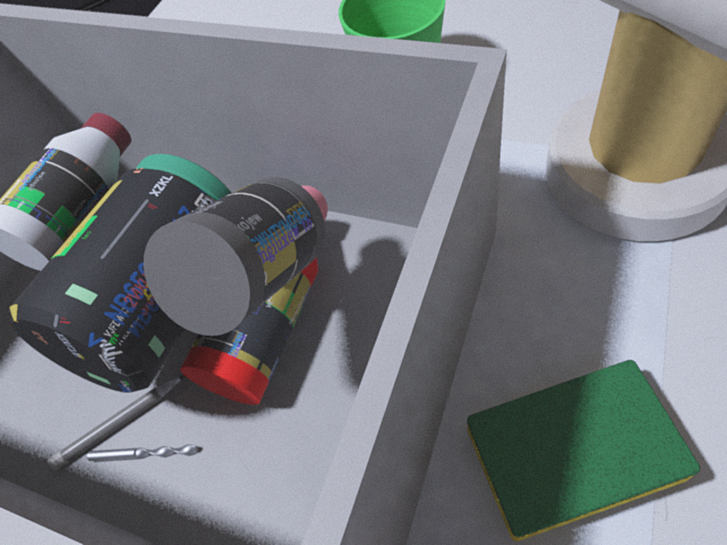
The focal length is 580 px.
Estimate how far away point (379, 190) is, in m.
0.439
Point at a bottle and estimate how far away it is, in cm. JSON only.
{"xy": [60, 190], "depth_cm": 35.3}
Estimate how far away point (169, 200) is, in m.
0.352
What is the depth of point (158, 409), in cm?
41.7
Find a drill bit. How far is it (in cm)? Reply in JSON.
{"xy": [139, 453], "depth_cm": 39.7}
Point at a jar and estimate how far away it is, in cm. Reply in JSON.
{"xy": [106, 280], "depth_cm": 31.8}
